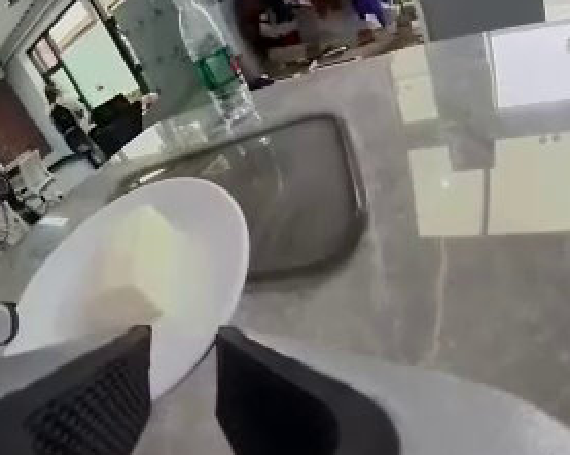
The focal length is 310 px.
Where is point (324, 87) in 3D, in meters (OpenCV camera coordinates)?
(0.071, -0.217, 0.474)

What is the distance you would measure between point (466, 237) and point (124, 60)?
4.882m

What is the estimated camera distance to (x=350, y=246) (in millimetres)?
229

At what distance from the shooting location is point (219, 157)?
0.411m

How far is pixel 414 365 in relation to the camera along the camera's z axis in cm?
16.1

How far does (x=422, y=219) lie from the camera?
8.97 inches

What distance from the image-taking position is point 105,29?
3.357 m

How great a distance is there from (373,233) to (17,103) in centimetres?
561.2

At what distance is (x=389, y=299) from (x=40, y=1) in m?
5.605

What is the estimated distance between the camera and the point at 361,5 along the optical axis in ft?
7.491

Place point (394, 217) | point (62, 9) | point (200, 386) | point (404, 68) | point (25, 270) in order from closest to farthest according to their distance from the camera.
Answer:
point (200, 386) → point (394, 217) → point (25, 270) → point (404, 68) → point (62, 9)

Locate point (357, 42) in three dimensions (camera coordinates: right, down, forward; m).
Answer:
(0.685, -1.504, 2.408)

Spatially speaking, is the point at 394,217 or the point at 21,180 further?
the point at 21,180

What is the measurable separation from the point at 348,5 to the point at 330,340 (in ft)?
9.731

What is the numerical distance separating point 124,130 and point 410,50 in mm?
2381

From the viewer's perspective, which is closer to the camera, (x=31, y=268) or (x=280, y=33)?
(x=31, y=268)

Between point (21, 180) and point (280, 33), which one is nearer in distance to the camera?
point (280, 33)

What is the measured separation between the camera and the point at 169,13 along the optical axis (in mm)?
2522

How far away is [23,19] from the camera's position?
114.03 inches

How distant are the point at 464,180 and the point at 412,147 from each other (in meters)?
0.066

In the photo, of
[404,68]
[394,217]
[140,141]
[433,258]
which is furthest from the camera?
[140,141]

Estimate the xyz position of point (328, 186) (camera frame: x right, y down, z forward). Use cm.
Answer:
(4.0, -3.6, 28.8)

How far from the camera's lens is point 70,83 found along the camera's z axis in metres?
3.702
